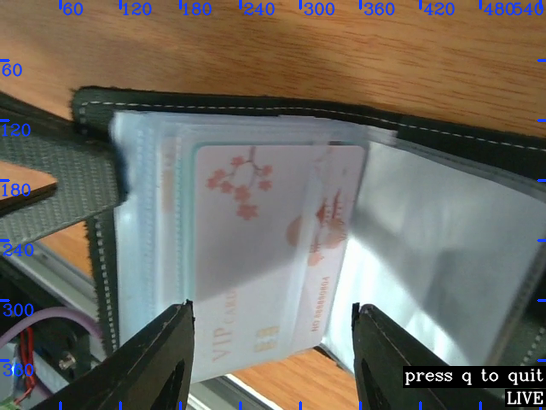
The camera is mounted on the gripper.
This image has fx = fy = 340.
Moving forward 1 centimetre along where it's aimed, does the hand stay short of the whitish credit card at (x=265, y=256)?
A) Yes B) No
A) Yes
